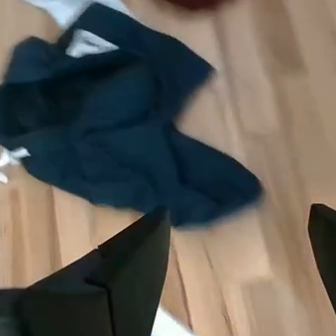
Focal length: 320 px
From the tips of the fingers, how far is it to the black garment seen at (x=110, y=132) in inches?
9.2
